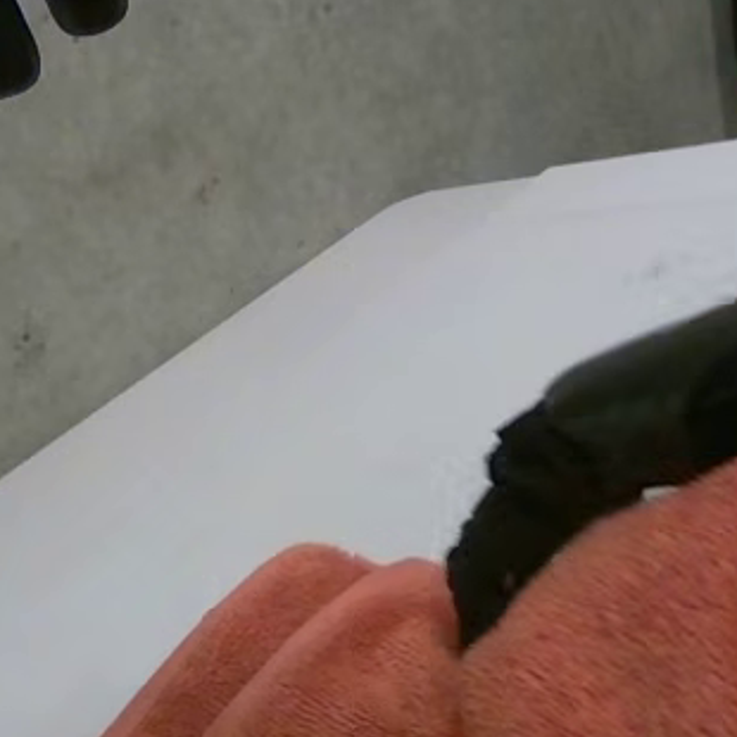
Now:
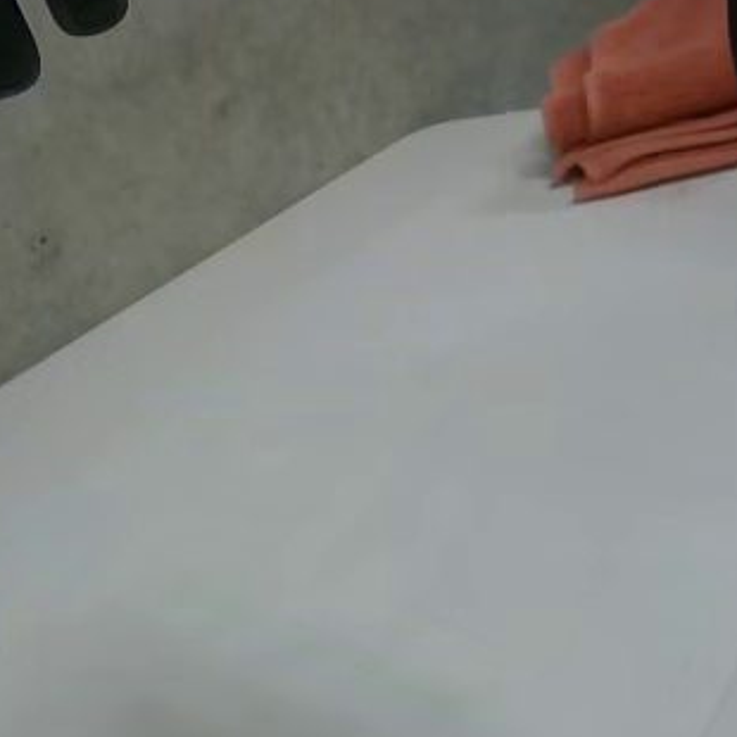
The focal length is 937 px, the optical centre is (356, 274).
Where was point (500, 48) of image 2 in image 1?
[475, 115]
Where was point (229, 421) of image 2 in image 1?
[215, 526]
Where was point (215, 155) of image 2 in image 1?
[195, 241]
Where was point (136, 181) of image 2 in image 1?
[118, 272]
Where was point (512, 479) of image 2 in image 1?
hidden
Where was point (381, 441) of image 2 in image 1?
[366, 547]
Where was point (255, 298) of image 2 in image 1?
[240, 388]
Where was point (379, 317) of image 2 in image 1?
[362, 409]
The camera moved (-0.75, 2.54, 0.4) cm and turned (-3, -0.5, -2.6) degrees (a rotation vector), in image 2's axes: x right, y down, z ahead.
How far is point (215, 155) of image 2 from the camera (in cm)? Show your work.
Match in image 1: (195, 241)
Lens distortion: small
Corrected for the turn = (195, 241) rotated by (3, 0.5, 2.6) degrees = (206, 185)
Parallax in y = 185 − 155 = 30 px
Pixels from centre = 185 − 274 = -89 px
Depth = (focal length × move down − pixels from centre × move ahead) / parallax = (937 × 2.54 − (-89) × 0.4) / 30 = (2379.98 − (-35.6)) / 30 = 2415.58 / 30 = 80.5 cm
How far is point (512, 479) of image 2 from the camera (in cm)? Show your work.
Match in image 1: hidden, so can't triangulate
Depth ≈ 35.6 cm
